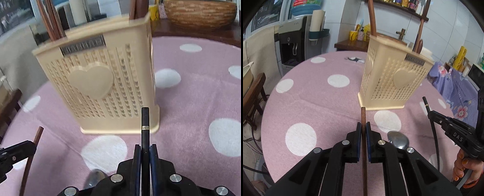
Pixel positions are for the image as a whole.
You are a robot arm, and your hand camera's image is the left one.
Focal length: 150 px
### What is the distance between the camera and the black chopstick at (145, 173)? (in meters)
0.107 meters.

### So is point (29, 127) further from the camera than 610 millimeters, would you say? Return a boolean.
False

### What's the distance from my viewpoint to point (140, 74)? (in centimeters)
15.2 centimeters.

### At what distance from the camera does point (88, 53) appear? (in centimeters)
14.7 centimeters.

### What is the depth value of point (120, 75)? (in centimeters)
15.7 centimeters.

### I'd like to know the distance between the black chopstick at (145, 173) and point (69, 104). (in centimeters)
14.5 centimeters.

